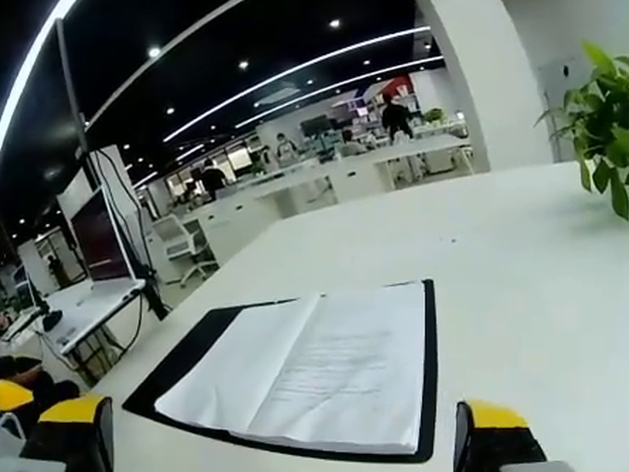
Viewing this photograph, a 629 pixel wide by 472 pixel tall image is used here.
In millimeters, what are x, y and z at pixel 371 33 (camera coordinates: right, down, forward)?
(1086, -3530, 4258)

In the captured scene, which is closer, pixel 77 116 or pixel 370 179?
pixel 77 116

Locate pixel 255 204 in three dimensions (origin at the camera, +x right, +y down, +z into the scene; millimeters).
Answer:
(-565, -310, 2870)

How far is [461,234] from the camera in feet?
1.955

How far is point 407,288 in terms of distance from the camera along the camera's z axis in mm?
464

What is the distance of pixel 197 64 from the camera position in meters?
3.572

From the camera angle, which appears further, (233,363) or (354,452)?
(233,363)

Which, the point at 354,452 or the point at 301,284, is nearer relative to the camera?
the point at 354,452

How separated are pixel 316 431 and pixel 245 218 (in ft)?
8.763

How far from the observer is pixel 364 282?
54.3 centimetres

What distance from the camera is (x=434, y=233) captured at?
0.654m

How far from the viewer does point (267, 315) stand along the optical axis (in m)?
0.537

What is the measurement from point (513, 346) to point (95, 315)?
2.504 feet

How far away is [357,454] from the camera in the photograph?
0.223 m

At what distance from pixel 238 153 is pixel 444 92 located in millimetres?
4734

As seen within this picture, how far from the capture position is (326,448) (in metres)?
0.236

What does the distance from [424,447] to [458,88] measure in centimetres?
316.5
